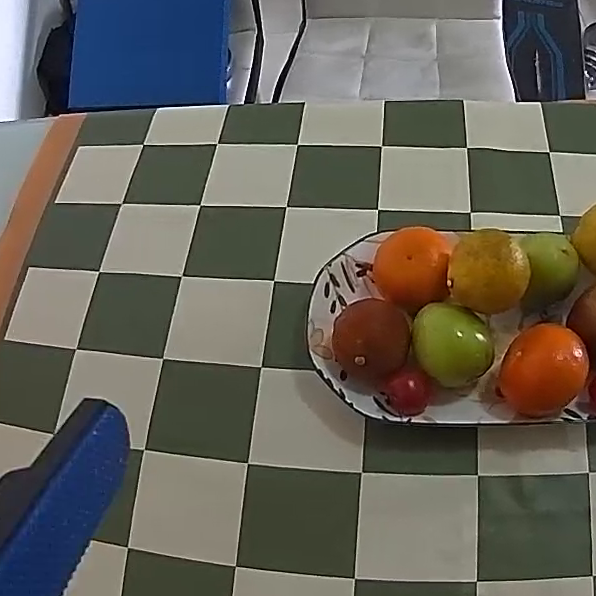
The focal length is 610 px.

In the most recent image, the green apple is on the right.
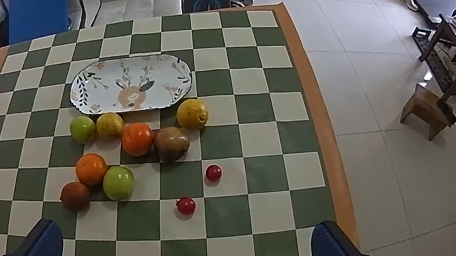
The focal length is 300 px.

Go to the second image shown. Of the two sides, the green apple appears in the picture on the left.
